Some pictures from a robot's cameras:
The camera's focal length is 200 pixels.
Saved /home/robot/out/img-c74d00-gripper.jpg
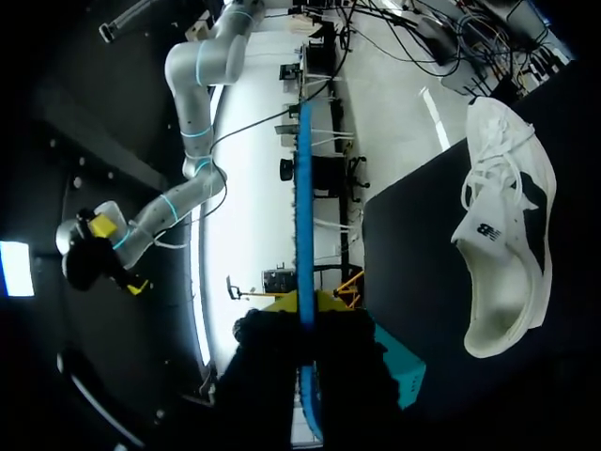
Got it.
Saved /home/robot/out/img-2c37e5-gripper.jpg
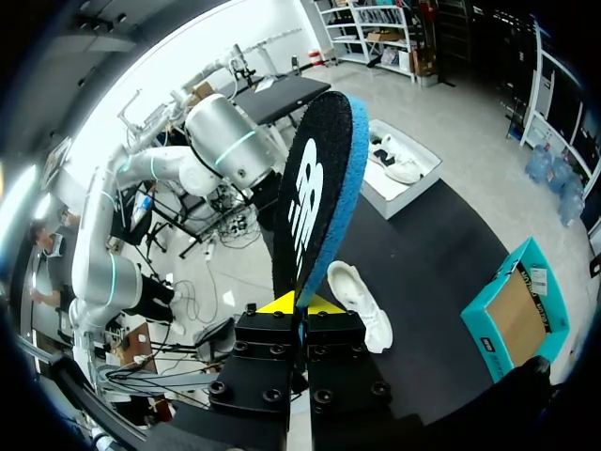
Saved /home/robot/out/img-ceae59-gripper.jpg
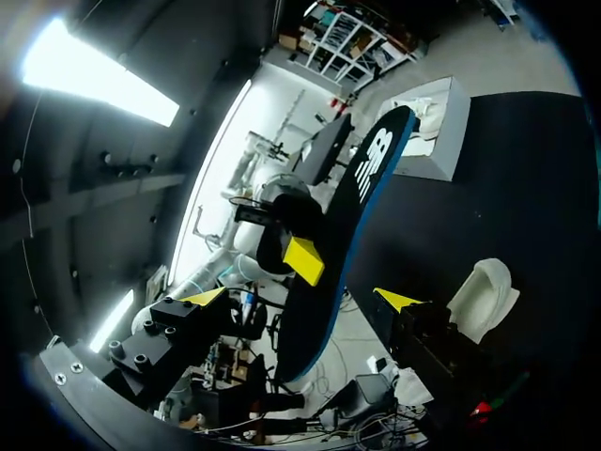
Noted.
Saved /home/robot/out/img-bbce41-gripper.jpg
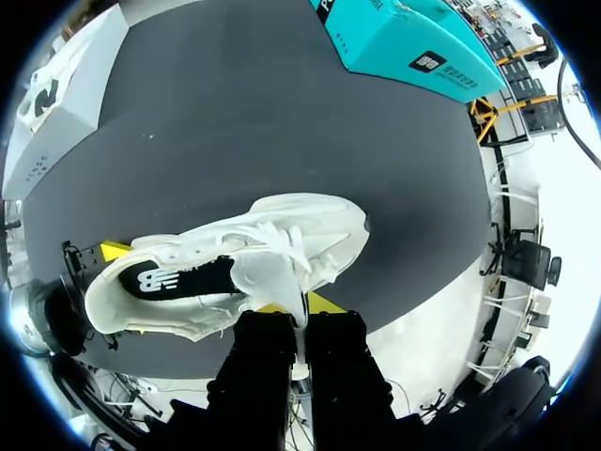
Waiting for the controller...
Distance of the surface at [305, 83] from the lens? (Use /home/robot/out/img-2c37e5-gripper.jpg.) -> 1.50 m.
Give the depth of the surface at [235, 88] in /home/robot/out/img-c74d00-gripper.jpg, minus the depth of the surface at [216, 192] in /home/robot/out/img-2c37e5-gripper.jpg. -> 1.29 m.
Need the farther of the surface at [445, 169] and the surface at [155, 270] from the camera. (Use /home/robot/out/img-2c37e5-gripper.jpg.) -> The surface at [155, 270].
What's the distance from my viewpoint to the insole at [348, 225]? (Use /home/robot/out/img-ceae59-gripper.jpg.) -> 0.12 m.
